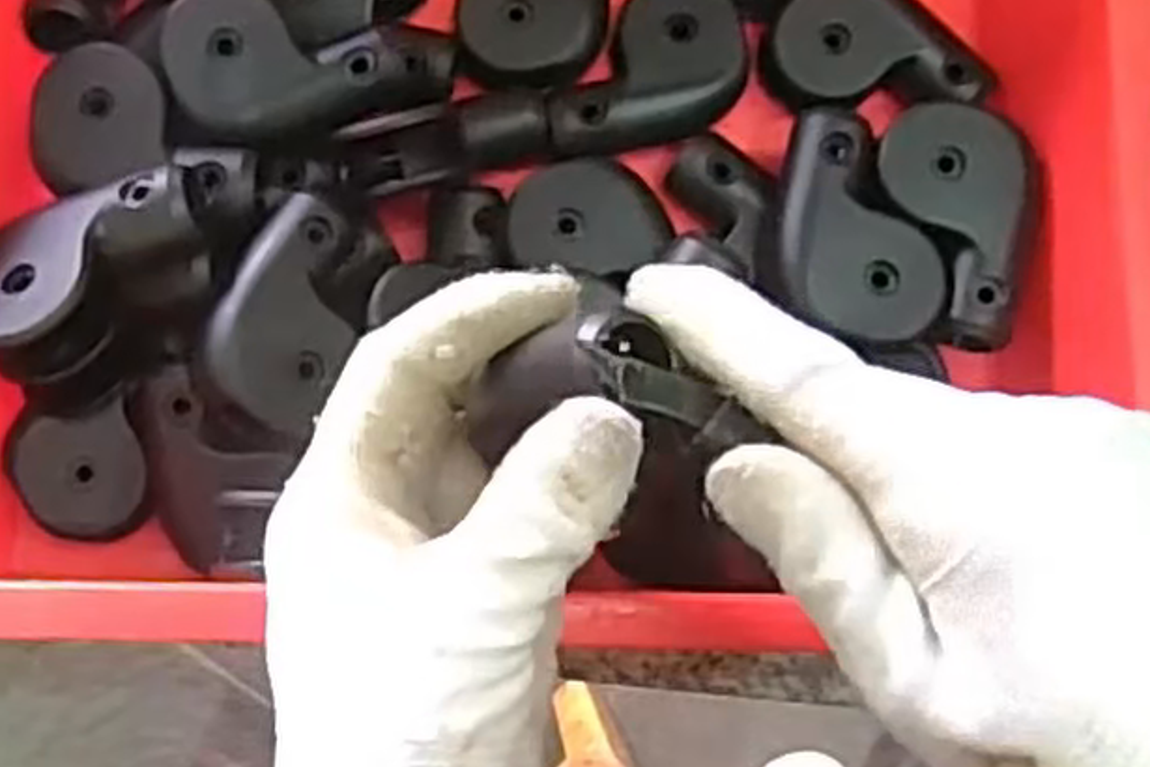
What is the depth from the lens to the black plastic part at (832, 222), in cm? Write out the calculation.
Opposite edges: (796, 122), (922, 341)
Real size across the view: about 7.6 cm
Size in pixels = sqrt((922 - 796)^2 + (341 - 122)^2) = 253 px
Focal length: about 1340 px
Depth = focal length * real size / size in pixels = 1340 * 7.6 / 253 = 40.3 cm
